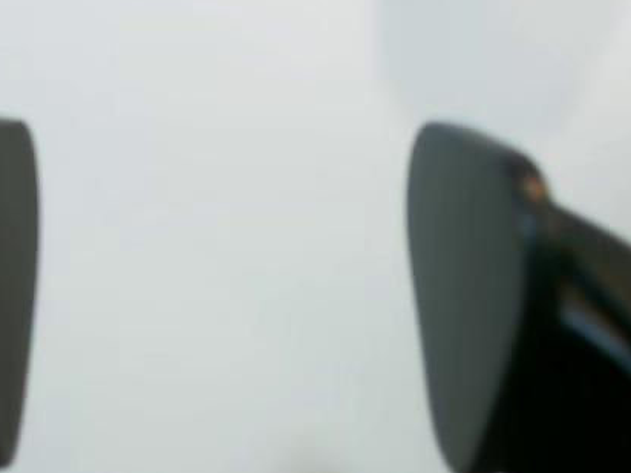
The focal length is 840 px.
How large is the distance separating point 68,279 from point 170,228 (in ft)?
0.09

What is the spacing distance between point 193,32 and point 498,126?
88 millimetres

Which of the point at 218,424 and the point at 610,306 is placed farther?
the point at 218,424

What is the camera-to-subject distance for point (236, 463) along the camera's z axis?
209mm

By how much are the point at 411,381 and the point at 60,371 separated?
0.298 feet

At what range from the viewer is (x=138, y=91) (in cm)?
20.8

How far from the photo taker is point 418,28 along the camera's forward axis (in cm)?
23.3

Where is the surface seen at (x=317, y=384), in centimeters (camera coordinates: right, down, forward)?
(0.0, 3.8, 21.7)

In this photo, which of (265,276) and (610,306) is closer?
(610,306)

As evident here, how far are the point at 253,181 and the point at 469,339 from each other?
0.417 ft

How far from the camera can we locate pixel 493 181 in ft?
0.30

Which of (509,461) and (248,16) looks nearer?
(509,461)

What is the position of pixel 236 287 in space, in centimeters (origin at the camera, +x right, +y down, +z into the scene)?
(-2.1, 1.3, 21.2)

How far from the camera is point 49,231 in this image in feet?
0.65

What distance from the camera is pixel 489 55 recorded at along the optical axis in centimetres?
23.9

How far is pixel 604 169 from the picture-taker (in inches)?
9.77

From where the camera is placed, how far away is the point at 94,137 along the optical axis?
20.3 cm

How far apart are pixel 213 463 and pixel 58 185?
79 millimetres

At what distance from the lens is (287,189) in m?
0.22

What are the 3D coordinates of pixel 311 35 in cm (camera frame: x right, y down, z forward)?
(-0.2, -5.3, 22.3)
